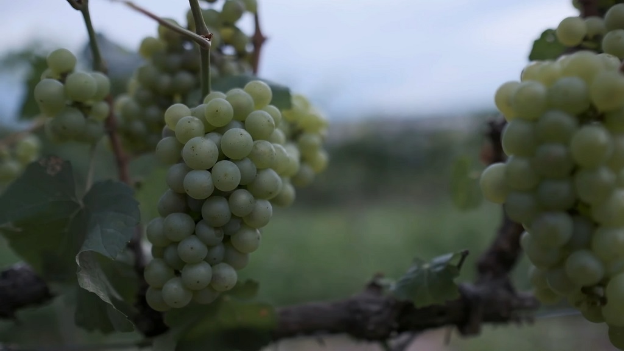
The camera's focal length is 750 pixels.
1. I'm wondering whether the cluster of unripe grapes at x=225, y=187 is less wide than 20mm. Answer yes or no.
no
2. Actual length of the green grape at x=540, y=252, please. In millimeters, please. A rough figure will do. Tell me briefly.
Best guess, 16mm.
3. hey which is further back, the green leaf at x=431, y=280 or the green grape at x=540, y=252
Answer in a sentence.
The more distant is the green leaf.
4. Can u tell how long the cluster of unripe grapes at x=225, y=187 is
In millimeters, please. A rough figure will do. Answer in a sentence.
It's 99mm long.
